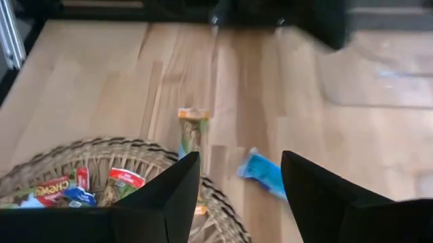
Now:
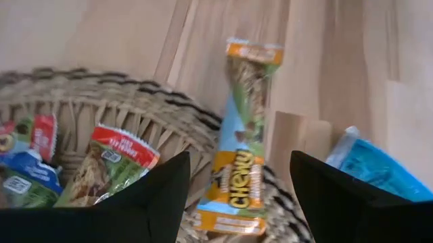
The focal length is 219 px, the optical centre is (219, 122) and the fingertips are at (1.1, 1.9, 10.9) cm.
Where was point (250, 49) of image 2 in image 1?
[191, 113]
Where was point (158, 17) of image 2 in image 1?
[139, 100]
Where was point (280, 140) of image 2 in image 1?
[214, 162]
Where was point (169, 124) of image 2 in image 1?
[150, 162]
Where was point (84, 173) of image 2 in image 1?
[107, 194]
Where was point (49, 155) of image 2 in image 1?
[87, 188]
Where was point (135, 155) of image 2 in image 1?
[132, 182]
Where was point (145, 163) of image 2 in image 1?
[138, 185]
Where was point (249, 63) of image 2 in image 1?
[189, 122]
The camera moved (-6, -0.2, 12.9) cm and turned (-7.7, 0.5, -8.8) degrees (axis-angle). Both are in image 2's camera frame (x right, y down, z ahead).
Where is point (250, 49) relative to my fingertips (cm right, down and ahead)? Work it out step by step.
In image 1: (191, 113)
Lens distortion: small
Without the rotation = (191, 113) rotated by (7.7, -0.5, 8.8) degrees = (193, 79)
Shift in x = 193 - 250 = -57 px
Pixels from centre = 193 - 219 = -26 px
Depth = (focal length × move right - pixels from centre × move ahead) / shift = (219 × (-6) - (-26) × 12.9) / (-57) = (-1314 - (-335.4)) / (-57) = -978.6 / (-57) = 17.2 cm
Right of the camera = (x - centre x) × depth / focal length = (250 - 219) × 17.2 / 219 = 2.4 cm
Down from the camera = (y - centre y) × depth / focal length = (49 - 122) × 17.2 / 219 = -5.7 cm
Offset = (right, down, depth) - fingertips = (2.4, -5.7, 17.2) - (1.1, 1.9, 10.9) = (1.3, -7.6, 6.3) cm
Between the fingers? no
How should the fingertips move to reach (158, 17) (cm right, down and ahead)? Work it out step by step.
In image 1: (139, 100)
Lens distortion: small
Without the rotation = (139, 100) rotated by (7.7, -0.5, 8.8) degrees = (141, 57)
Shift in y = 57 - 17 = 40 px
Pixels from centre = 57 - 122 = -65 px
Depth = (focal length × move down - pixels from centre × move ahead) / shift = (219 × (-0.2) - (-65) × 12.9) / 40 = (-43.8 - (-838.5)) / 40 = 794.7 / 40 = 19.9 cm
Right of the camera = (x - centre x) × depth / focal length = (158 - 219) × 19.9 / 219 = -5.5 cm
Down from the camera = (y - centre y) × depth / focal length = (17 - 122) × 19.9 / 219 = -9.5 cm
Offset = (right, down, depth) - fingertips = (-5.5, -9.5, 19.9) - (1.1, 1.9, 10.9) = (-6.6, -11.4, 9.0) cm
Between the fingers? no
